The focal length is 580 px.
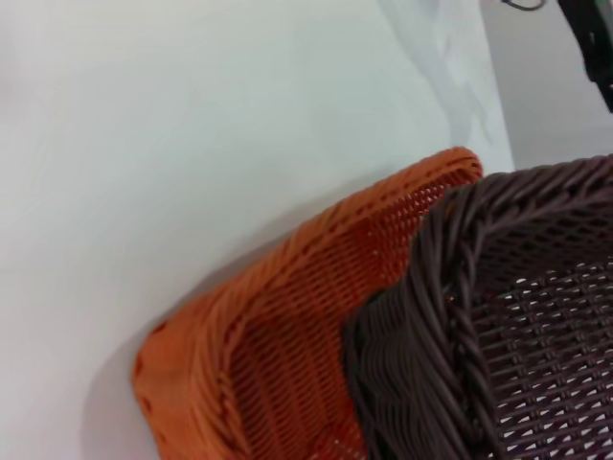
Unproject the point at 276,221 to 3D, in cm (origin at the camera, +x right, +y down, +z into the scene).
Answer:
(-2.4, -0.6, 38.3)

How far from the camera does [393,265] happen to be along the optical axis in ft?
1.52

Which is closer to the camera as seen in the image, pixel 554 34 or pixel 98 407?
pixel 98 407

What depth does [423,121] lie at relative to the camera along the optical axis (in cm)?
54.0

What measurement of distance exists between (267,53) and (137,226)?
15.3 cm

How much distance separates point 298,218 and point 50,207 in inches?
6.74

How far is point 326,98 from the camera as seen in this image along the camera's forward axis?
428 millimetres

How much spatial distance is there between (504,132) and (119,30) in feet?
1.65

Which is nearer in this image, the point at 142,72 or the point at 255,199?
the point at 142,72

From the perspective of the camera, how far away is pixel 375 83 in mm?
479

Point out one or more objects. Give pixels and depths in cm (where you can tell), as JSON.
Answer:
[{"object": "orange basket", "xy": [277, 355], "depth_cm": 36.6}, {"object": "brown basket", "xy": [517, 326]}]

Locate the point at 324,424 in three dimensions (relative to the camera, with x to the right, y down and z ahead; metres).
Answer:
(0.008, 0.134, 0.406)

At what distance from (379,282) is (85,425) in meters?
0.25

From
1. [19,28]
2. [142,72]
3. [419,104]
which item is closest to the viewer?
[19,28]

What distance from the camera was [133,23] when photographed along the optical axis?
306 millimetres

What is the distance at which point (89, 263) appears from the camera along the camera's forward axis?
0.28 m

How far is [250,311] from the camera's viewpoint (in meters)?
0.24

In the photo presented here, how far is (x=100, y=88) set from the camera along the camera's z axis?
0.953 feet
